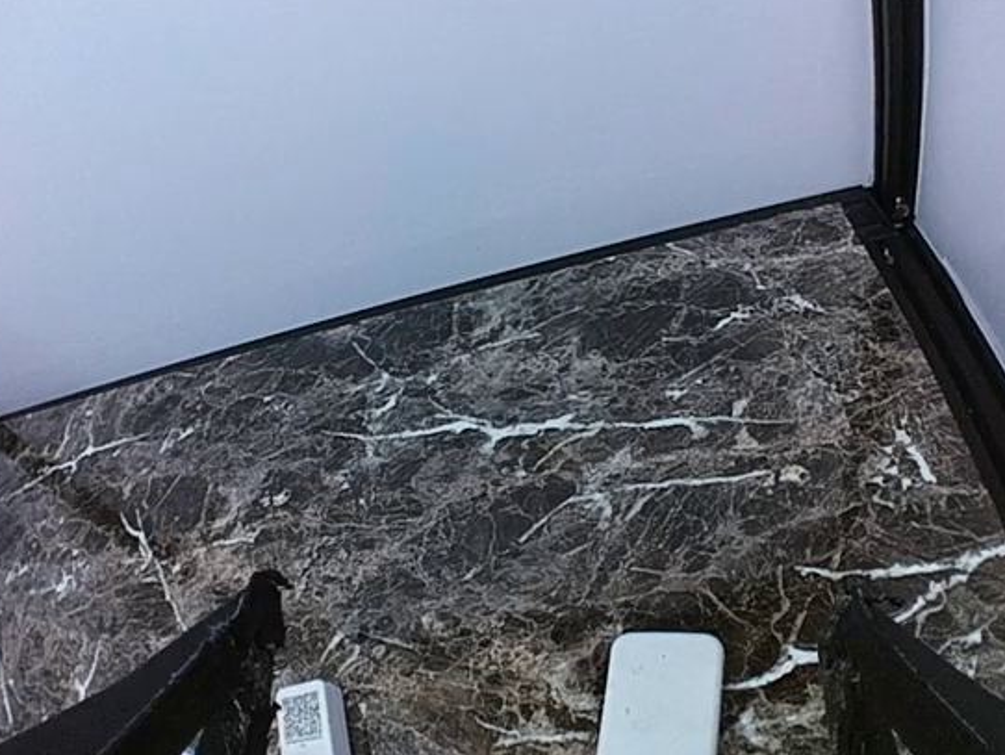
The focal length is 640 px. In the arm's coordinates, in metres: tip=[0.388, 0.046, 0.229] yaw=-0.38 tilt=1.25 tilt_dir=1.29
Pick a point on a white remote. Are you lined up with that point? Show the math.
White remote: pixel (662, 702)
Going straight down, the gripper lands at: (687, 752)
Offset right in the image ≈ -0.007 m
Offset up in the image ≈ 0.024 m
Image right, in the arm's axes = (cos(yaw), sin(yaw)) = (cos(-0.38), sin(-0.38)) = (0.929, -0.371)
Image up, in the arm's axes = (-sin(yaw), cos(yaw)) = (0.371, 0.929)
Move = offset right × image right + offset up × image up = -0.007 × (0.929, -0.371) + 0.024 × (0.371, 0.929) = (0.002, 0.025) m
Target = tip + move = (0.388, 0.046) + (0.002, 0.025) = (0.390, 0.071) m
Length of the move = √(0.002² + 0.025²) = 0.025 m
Lined up (within 0.02 m)? 0.025 ≥ 0.02, so no
